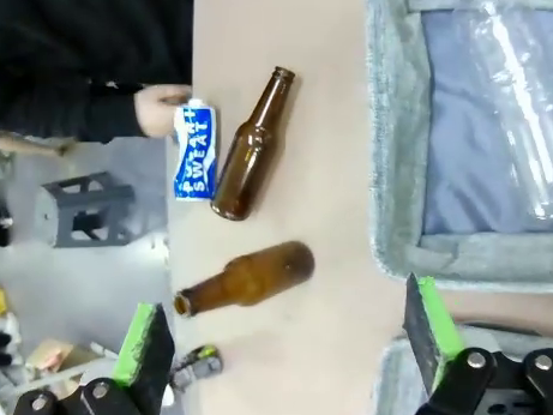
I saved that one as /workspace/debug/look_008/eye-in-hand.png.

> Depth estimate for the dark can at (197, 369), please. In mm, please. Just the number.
590
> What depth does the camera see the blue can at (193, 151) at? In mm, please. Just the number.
561
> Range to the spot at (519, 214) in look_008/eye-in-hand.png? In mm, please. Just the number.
370
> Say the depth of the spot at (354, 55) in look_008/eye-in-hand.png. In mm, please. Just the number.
460
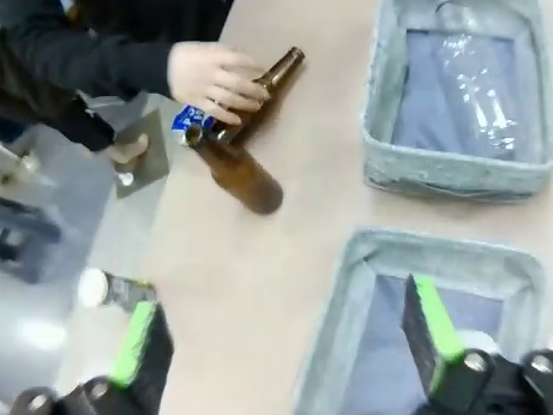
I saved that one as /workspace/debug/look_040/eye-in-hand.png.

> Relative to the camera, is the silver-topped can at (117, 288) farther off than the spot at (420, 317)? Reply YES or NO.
YES
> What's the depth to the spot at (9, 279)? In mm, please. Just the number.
2031
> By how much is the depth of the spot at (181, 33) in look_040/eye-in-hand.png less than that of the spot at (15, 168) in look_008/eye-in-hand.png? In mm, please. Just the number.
2178
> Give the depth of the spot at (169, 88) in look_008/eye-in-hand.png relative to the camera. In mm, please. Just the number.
659
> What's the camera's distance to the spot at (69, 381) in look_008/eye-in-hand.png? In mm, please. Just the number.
2099
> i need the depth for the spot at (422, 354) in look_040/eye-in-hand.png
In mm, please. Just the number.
118
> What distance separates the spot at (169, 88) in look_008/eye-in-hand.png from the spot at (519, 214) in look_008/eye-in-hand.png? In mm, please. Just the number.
533
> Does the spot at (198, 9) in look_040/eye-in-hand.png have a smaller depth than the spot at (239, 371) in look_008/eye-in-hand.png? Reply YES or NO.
NO
